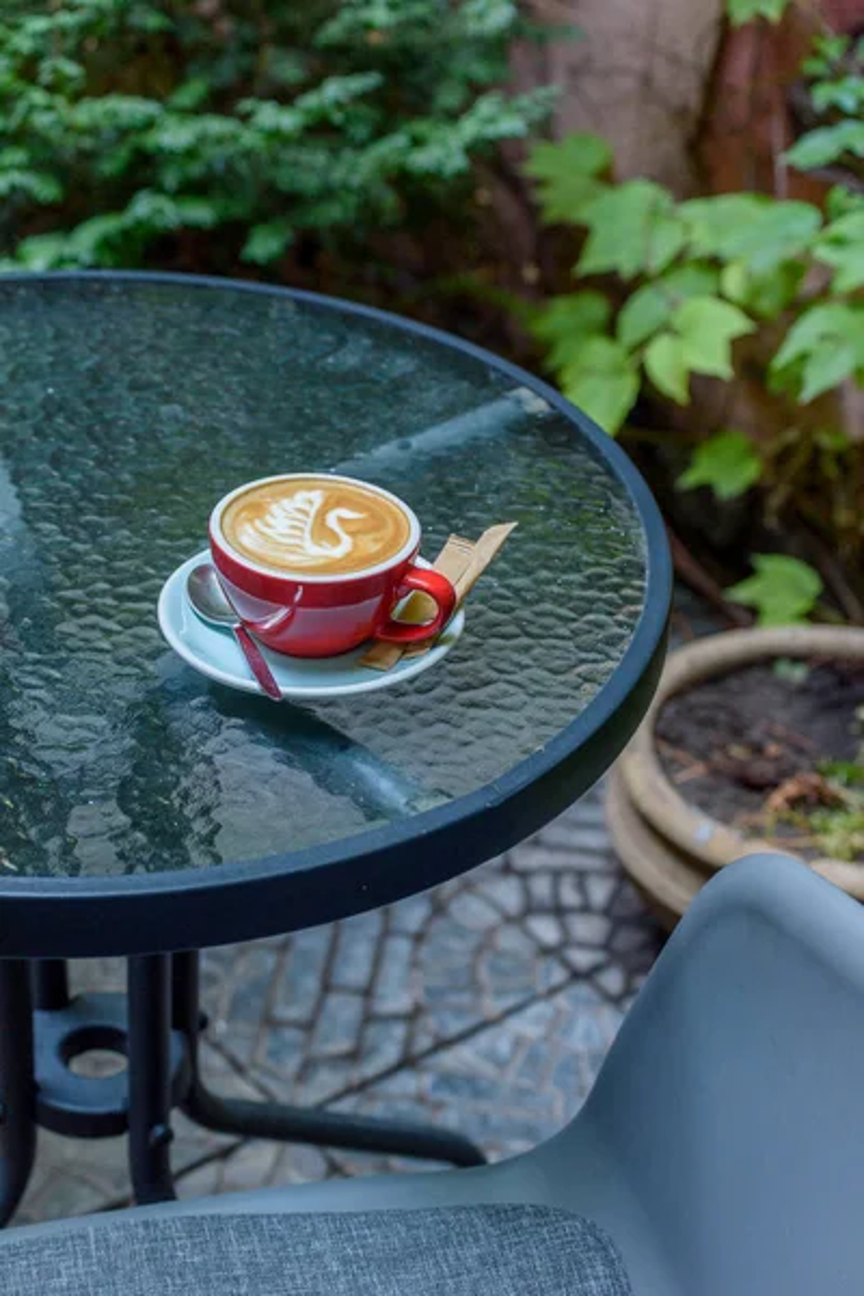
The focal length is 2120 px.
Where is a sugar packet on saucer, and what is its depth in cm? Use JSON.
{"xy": [461, 577], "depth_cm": 104.8}
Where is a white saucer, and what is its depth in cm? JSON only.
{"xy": [284, 668], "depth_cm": 100.4}
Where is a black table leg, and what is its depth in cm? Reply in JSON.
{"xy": [294, 1115], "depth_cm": 141.5}
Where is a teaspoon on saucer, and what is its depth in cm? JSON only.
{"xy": [227, 616], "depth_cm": 102.7}
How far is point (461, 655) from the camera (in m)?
1.049
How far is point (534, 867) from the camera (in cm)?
187.0
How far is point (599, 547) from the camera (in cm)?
115.9
